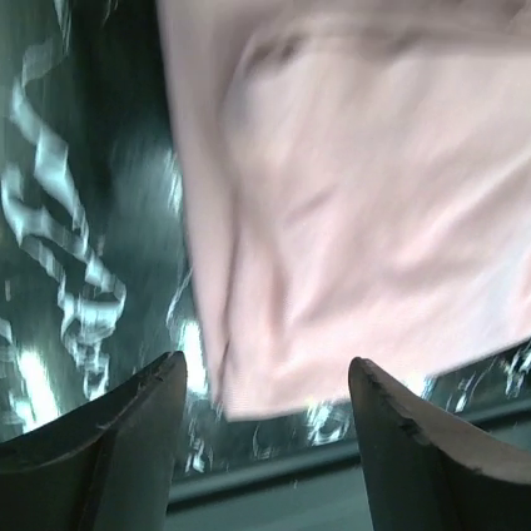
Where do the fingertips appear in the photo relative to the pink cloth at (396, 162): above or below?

Below

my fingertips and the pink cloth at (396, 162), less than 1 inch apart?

No

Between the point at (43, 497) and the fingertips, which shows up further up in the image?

The fingertips

